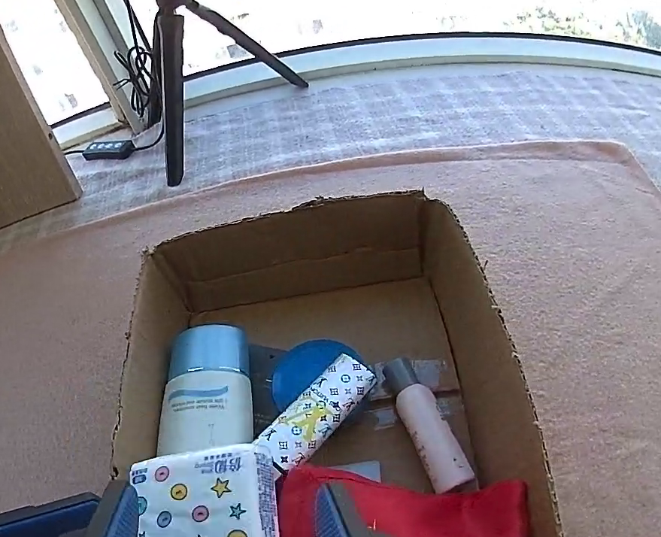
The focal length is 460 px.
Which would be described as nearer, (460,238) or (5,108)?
(460,238)

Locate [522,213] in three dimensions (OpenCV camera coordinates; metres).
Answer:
(0.142, -0.045, 0.323)

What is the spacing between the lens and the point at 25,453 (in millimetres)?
235

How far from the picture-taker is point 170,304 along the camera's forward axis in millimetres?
258

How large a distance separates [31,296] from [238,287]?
7.86 inches

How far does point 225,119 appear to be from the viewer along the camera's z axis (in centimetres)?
47.0

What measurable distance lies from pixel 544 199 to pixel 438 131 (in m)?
0.120

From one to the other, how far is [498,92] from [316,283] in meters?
0.327

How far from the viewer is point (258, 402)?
0.770 ft

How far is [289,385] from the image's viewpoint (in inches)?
8.87

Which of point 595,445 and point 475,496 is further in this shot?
point 595,445

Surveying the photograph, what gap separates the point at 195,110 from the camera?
49.6 centimetres

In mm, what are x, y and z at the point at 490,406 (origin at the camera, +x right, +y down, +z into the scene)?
(75, 58, 197)

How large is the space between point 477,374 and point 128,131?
463mm

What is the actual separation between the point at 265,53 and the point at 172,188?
0.562ft

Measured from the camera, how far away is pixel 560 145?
377 millimetres

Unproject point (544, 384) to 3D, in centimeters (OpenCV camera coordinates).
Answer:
(12.2, 5.7, 23.5)

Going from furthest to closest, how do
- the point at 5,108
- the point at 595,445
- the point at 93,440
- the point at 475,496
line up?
the point at 5,108, the point at 93,440, the point at 595,445, the point at 475,496

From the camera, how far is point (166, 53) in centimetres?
35.8

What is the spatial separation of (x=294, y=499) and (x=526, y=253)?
0.738 ft

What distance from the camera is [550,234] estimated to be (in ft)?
1.009

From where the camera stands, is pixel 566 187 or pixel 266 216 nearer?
pixel 266 216

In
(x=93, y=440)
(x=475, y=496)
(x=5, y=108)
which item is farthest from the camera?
(x=5, y=108)
